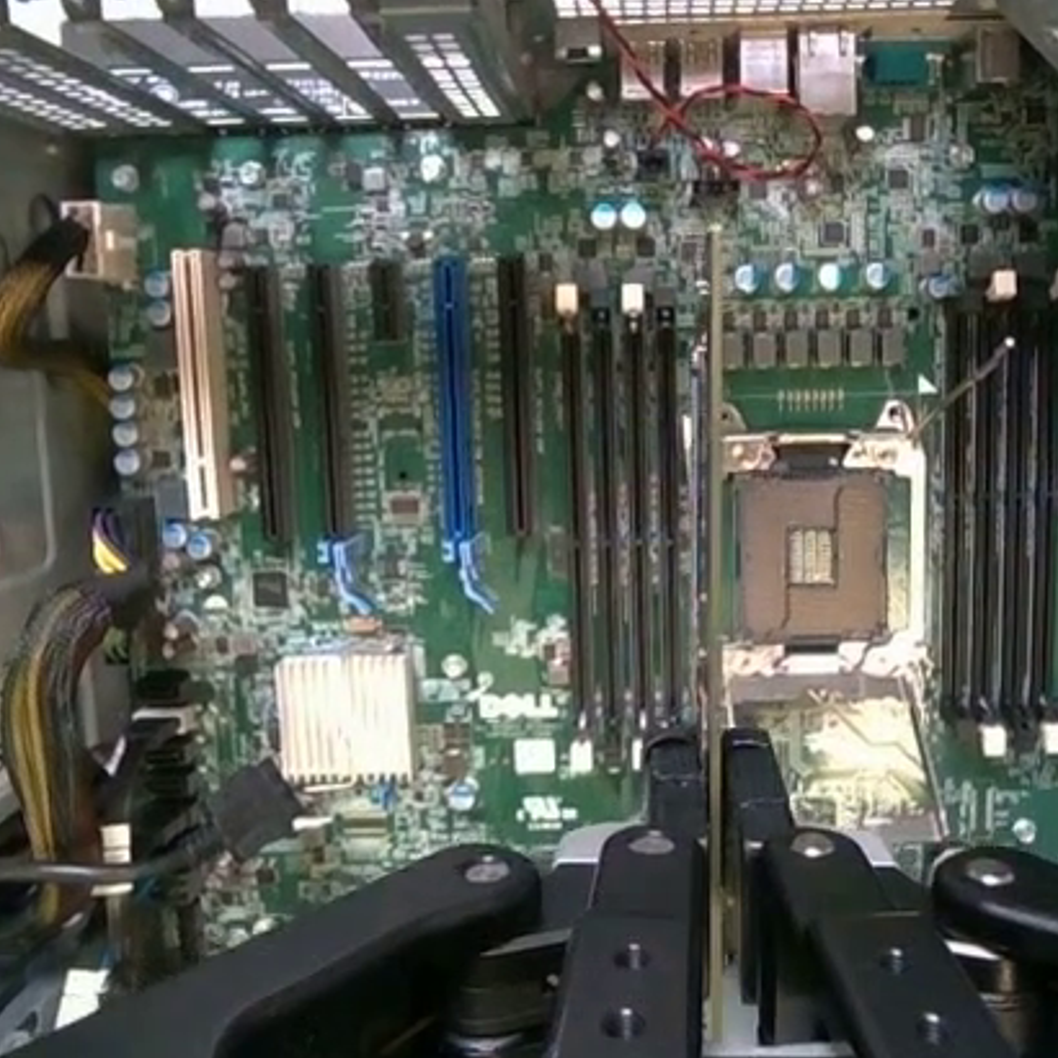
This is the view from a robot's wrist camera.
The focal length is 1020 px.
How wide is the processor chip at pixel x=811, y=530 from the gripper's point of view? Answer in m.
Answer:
0.049 metres
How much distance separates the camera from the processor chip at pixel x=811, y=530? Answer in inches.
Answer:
13.3 inches
